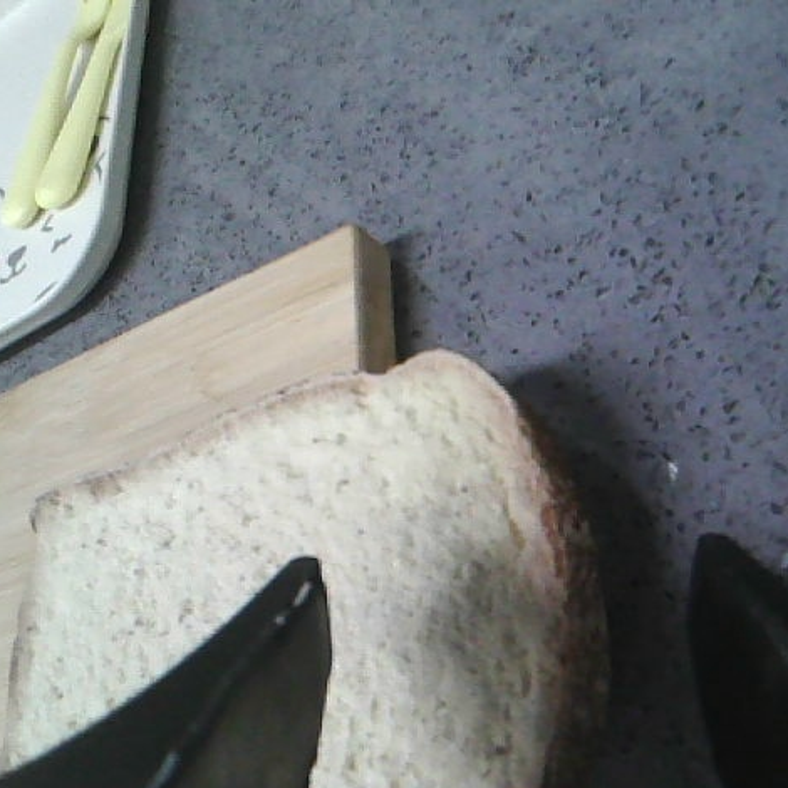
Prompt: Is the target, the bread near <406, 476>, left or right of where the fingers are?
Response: Left.

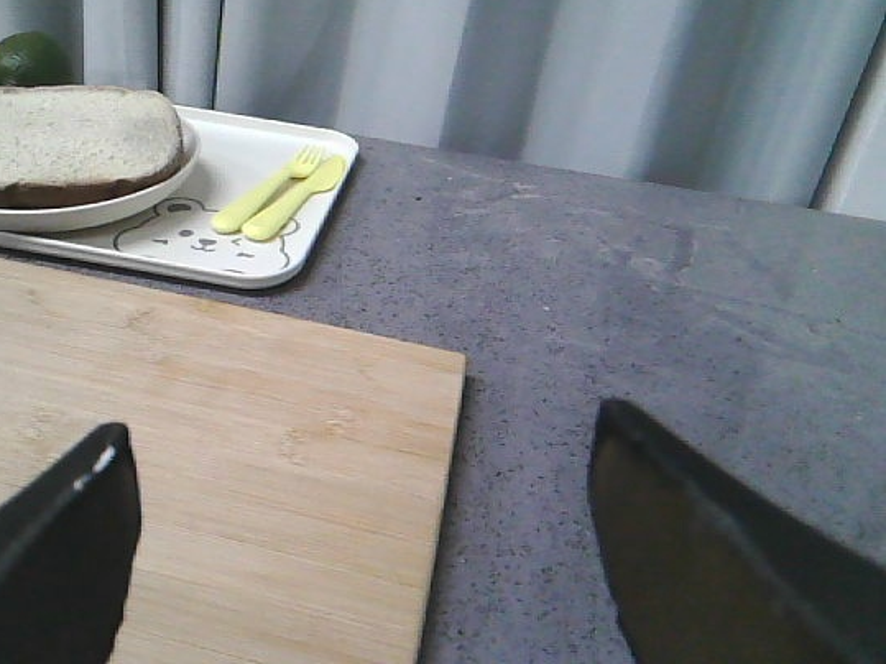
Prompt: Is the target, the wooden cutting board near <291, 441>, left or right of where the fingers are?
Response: Left.

